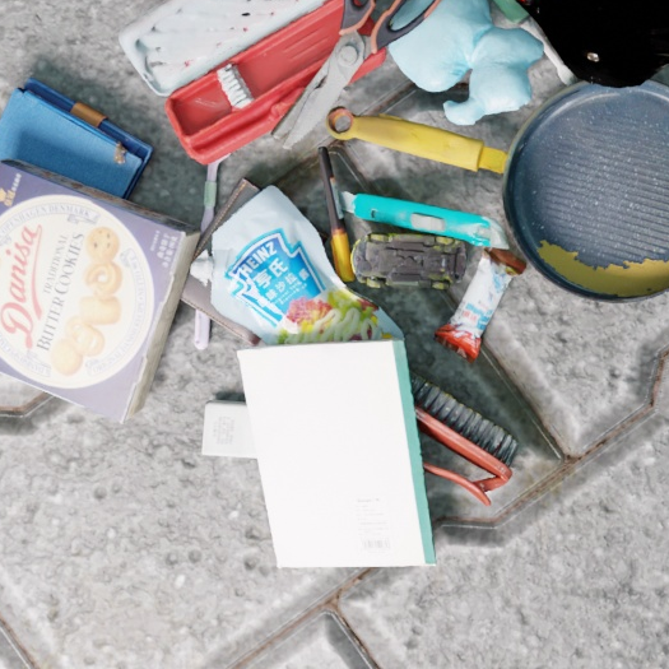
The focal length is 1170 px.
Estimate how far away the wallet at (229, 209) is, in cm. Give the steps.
Opposite edges: (245, 178), (241, 340)
Actual size across the view ~ 14.5 cm
Size in the image = sqrt((245 - 241)**2 + (340 - 178)**2) = 162 px
Distance from the camera = focal length * actual size / size in the image = 1170 * 14.5 / 162 = 104.7 cm
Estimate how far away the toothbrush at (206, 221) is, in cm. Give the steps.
Opposite edges: (212, 162), (201, 350)
Actual size across the view ~ 17.0 cm
Size in the image = sqrt((212 - 201)**2 + (350 - 162)**2) = 188 px
Distance from the camera = focal length * actual size / size in the image = 1170 * 17.0 / 188 = 105.8 cm
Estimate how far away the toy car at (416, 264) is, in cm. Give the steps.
Opposite edges: (351, 258), (467, 262)
Actual size across the view ~ 10.3 cm
Size in the image = sqrt((467 - 351)**2 + (262 - 258)**2) = 116 px
Distance from the camera = focal length * actual size / size in the image = 1170 * 10.3 / 116 = 103.9 cm
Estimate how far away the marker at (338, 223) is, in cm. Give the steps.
Opposite edges: (327, 147), (345, 283)
Actual size across the view ~ 12.2 cm
Size in the image = sqrt((345 - 327)**2 + (283 - 147)**2) = 137 px
Distance from the camera = focal length * actual size / size in the image = 1170 * 12.2 / 137 = 104.2 cm
